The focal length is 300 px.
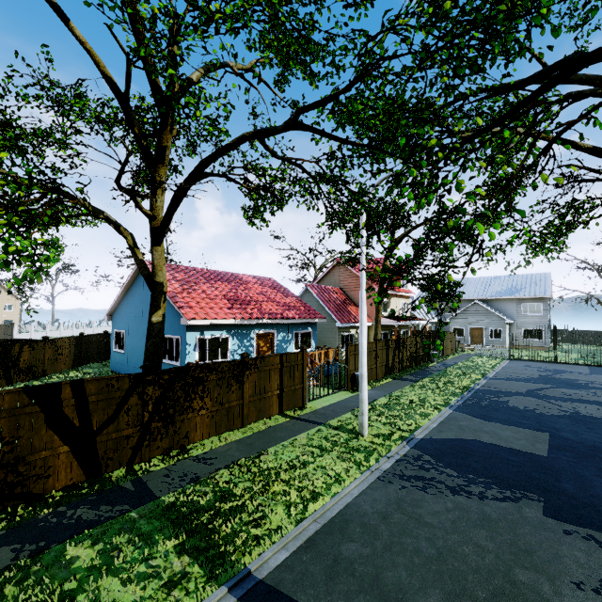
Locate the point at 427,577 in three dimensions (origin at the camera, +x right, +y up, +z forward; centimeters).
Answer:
(203, -442, 482)

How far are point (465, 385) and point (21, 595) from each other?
1958 centimetres

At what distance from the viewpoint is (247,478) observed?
7531mm

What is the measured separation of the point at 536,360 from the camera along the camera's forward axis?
27953mm

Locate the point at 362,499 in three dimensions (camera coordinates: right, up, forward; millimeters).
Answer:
(1411, -4535, 6895)

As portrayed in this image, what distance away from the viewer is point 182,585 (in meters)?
4.63

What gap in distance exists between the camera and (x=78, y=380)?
7086 millimetres

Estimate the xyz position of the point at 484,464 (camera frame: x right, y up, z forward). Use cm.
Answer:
(520, -462, 852)

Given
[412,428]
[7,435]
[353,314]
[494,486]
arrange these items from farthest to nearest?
[353,314] → [412,428] → [494,486] → [7,435]

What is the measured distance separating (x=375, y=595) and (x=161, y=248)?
9.57 m

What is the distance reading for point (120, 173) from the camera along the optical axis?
7625mm

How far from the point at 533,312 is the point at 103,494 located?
43.5 meters

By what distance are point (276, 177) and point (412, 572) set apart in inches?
409

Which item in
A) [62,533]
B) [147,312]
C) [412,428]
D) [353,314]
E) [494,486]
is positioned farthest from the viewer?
[353,314]

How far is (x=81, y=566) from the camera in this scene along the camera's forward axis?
4879 mm

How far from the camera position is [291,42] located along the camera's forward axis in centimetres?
823

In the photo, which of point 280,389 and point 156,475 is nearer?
point 156,475

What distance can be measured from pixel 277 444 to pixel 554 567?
6.64 metres

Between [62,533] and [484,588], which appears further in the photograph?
[62,533]

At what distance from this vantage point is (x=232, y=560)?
5.09 m

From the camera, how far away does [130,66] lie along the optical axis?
6.68 metres

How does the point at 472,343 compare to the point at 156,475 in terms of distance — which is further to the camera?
the point at 472,343

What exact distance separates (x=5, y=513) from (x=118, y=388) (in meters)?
2.94
